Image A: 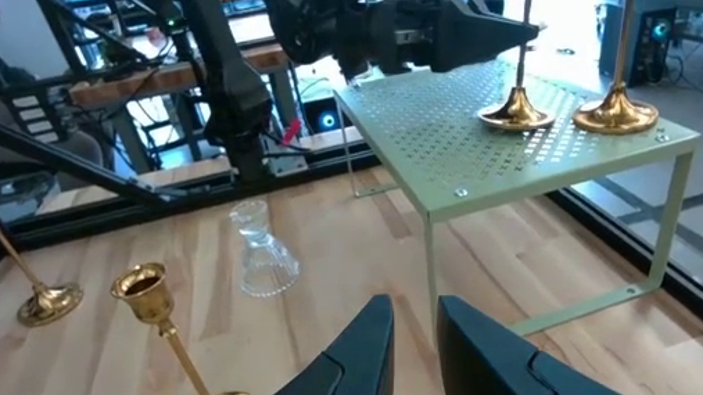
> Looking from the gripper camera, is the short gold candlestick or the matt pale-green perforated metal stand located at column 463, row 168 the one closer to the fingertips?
matt pale-green perforated metal stand
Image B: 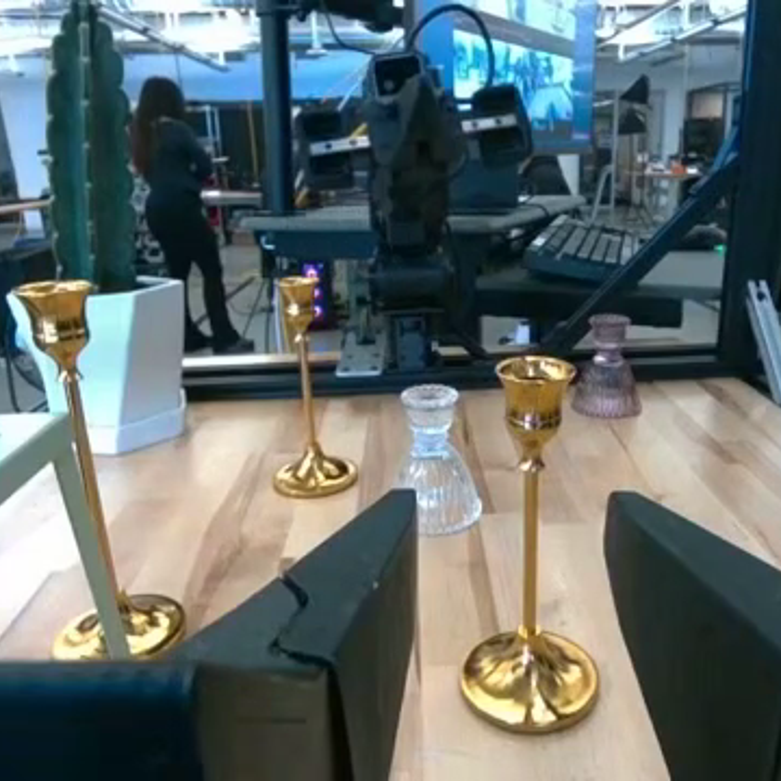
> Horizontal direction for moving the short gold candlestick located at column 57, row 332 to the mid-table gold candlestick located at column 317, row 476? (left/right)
right
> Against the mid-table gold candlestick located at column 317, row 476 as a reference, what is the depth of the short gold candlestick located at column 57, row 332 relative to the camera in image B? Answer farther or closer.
closer
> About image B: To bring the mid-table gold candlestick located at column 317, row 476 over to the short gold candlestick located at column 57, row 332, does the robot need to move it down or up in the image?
up
